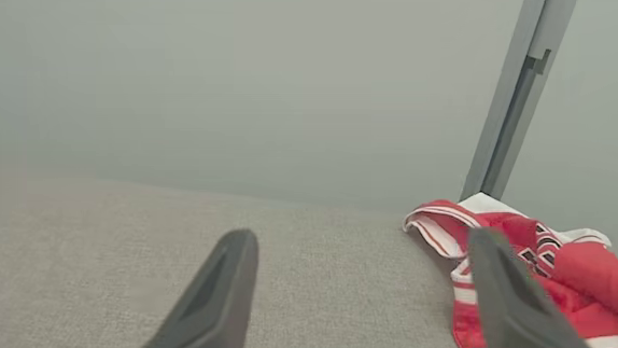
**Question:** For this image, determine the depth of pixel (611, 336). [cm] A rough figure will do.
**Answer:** ~28 cm.

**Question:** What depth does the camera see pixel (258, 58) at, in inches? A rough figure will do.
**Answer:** ~27 in.

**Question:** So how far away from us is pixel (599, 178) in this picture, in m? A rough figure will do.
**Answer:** ~0.78 m.

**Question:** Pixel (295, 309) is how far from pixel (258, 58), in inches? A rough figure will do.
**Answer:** ~17 in.

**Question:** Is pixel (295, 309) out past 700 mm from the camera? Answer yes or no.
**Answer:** No.

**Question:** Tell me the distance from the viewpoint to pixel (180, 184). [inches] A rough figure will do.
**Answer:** ~29 in.

